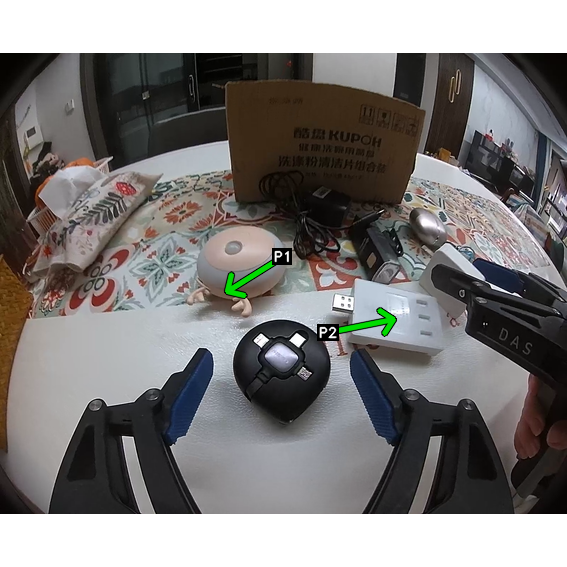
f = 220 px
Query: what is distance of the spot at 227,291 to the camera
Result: approximately 14.7 cm
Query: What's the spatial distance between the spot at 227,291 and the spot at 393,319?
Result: approximately 11.6 cm
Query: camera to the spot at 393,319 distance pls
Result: approximately 13.4 cm
